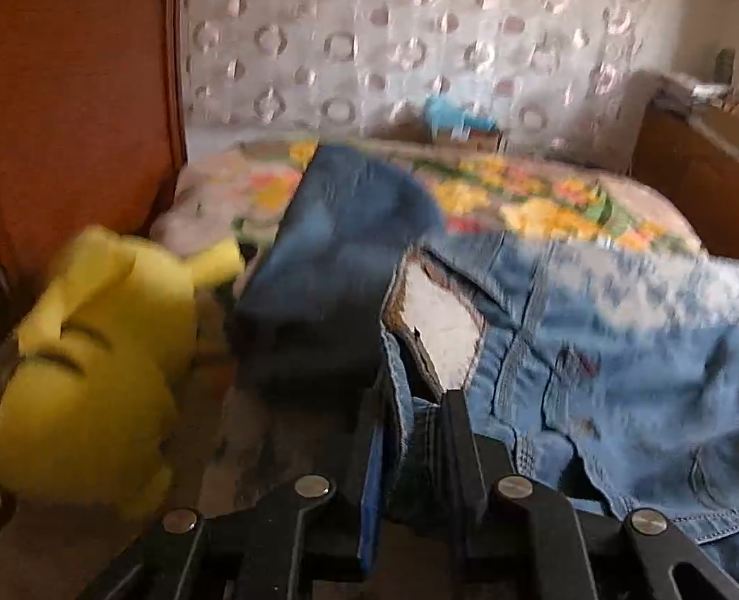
The vector from the spot at 291,241 to the yellow plush toy located at 86,375 has a length of 22.7 cm.
The vector from the spot at 109,159 to the spot at 664,130 has a length of 208.9 cm.
The vector from the spot at 41,221 to the spot at 547,95 has a length of 190.1 cm.
The vector from the spot at 333,42 to the spot at 140,390 has a length of 167.7 cm.
The depth of the yellow plush toy located at 86,375 is 33.0 cm.
